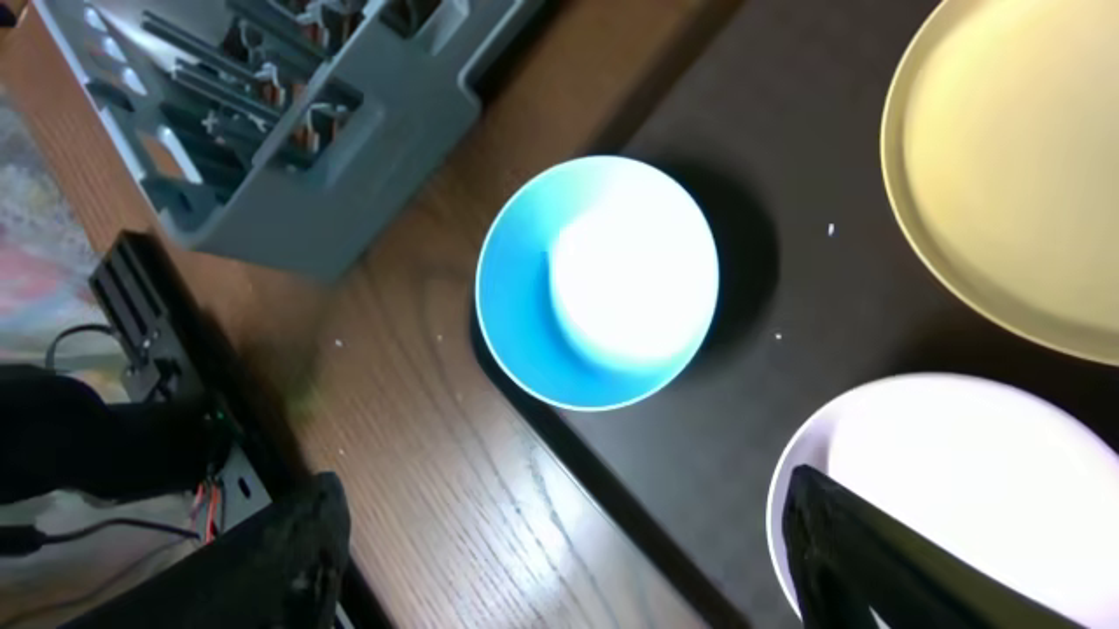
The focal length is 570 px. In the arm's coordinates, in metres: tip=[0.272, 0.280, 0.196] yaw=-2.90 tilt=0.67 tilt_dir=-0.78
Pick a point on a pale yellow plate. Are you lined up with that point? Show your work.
Pale yellow plate: pixel (1000, 121)
Spot straight below the gripper: (715, 432)
Error right in the image ~ 0.126 m
Error up in the image ~ 0.137 m
Image right, in the arm's axes = (cos(yaw), sin(yaw)) = (cos(-2.90), sin(-2.90)) = (-0.971, -0.239)
Image up, in the arm's axes = (-sin(yaw), cos(yaw)) = (0.239, -0.971)
Move = error right * image right + error up * image up = 0.126 * (-0.971, -0.239) + 0.137 * (0.239, -0.971) = (-0.090, -0.163) m
New position = tip + move = (0.272, 0.280) + (-0.090, -0.163) = (0.182, 0.117) m
Length of the move = sqrt((-0.090)**2 + (-0.163)**2) = 0.186 m
Lined up (within 0.02 m)? 0.186 >= 0.02, so no
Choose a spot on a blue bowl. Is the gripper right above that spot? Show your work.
Blue bowl: pixel (562, 364)
Spot straight below the gripper: (715, 432)
Error right in the image ~ -0.075 m
Error up in the image ~ 0.034 m
Image right, in the arm's axes = (cos(yaw), sin(yaw)) = (cos(-2.90), sin(-2.90)) = (-0.971, -0.239)
Image up, in the arm's axes = (-sin(yaw), cos(yaw)) = (0.239, -0.971)
Move = error right * image right + error up * image up = -0.075 * (-0.971, -0.239) + 0.034 * (0.239, -0.971) = (0.081, -0.015) m
New position = tip + move = (0.272, 0.280) + (0.081, -0.015) = (0.353, 0.265) m
Length of the move = sqrt(0.081**2 + (-0.015)**2) = 0.082 m
Lined up (within 0.02 m)? 0.082 >= 0.02, so no
